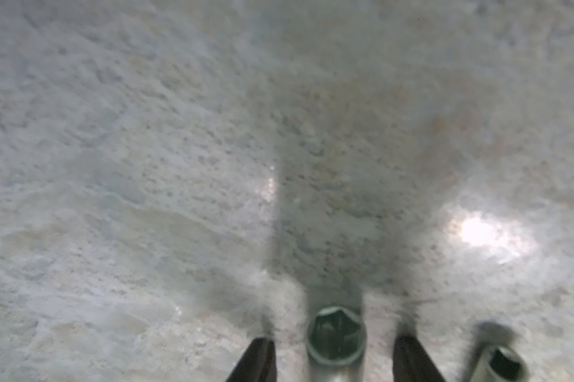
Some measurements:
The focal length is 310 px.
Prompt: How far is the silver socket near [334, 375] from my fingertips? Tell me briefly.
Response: The distance separating the silver socket near [334, 375] from the fingertips is 0.6 in.

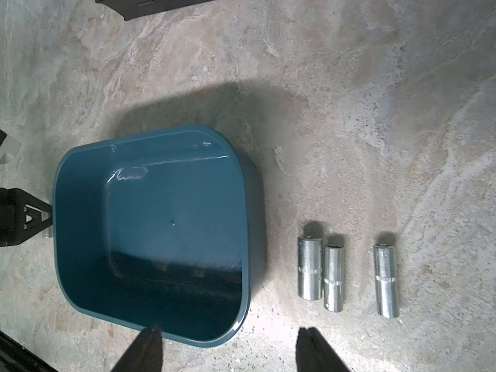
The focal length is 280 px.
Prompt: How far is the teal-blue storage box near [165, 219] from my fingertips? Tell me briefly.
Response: The distance separating the teal-blue storage box near [165, 219] from the fingertips is 8.6 in.

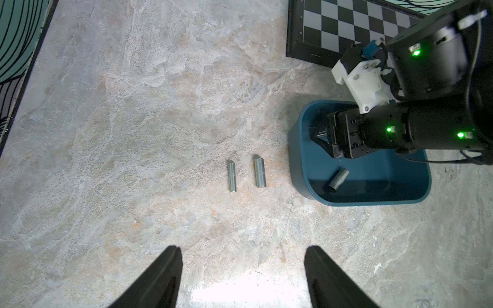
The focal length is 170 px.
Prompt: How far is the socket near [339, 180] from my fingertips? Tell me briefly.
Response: The distance separating the socket near [339, 180] from the fingertips is 11.3 in.

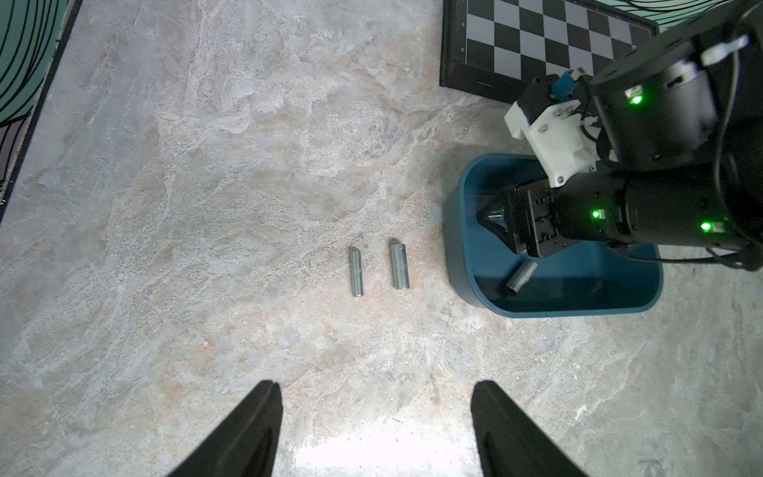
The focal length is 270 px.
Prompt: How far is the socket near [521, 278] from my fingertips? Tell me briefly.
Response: The distance separating the socket near [521, 278] from the fingertips is 11.2 in.

